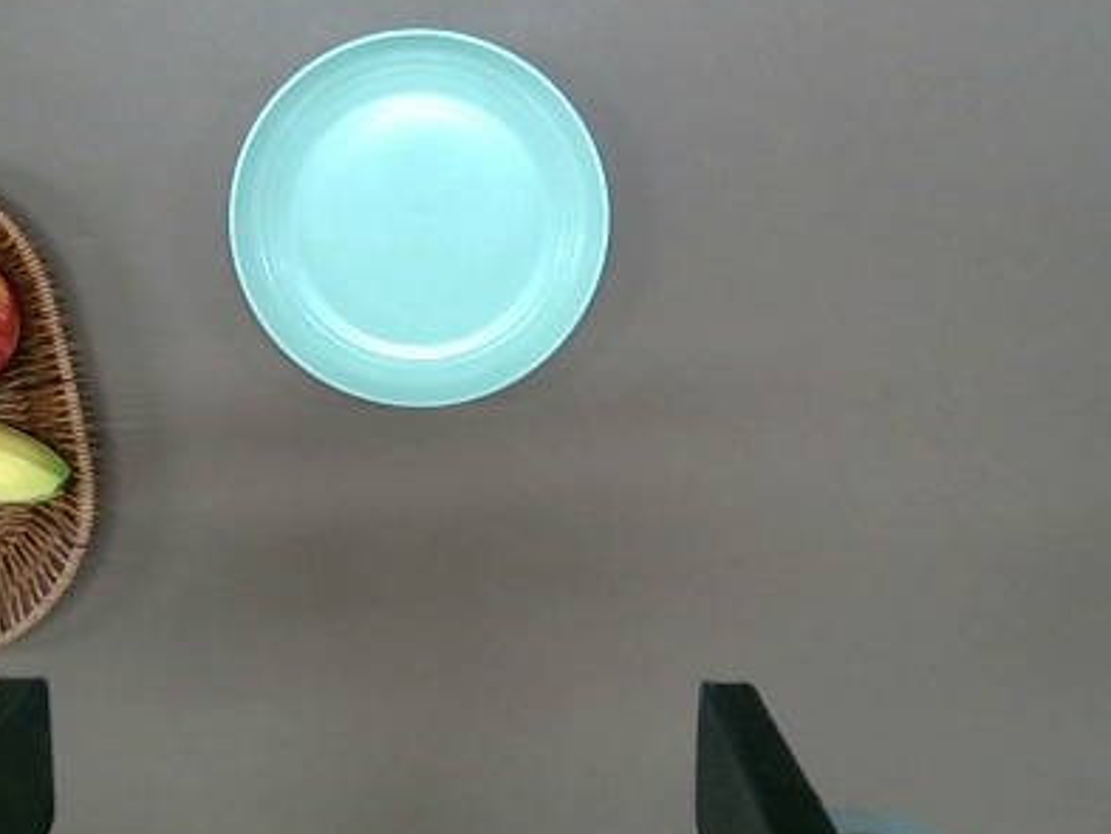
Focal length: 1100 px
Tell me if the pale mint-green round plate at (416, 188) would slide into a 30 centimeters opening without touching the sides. Yep
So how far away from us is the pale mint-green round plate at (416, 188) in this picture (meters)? 0.589
